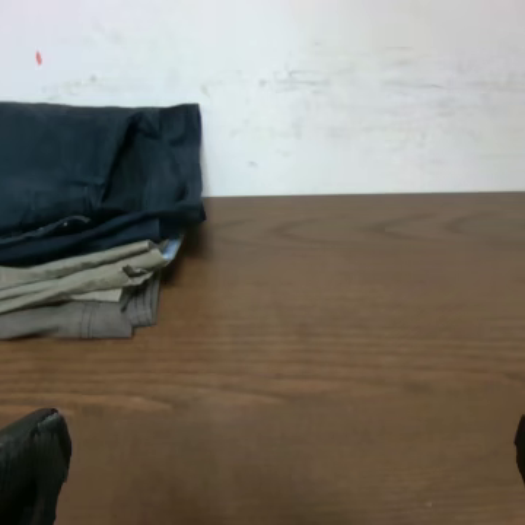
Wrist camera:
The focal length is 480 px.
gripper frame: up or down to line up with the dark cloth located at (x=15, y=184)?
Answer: Down.
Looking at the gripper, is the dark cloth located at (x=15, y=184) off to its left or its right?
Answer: Left.
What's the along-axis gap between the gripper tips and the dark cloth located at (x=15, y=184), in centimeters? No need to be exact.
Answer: 33 cm.
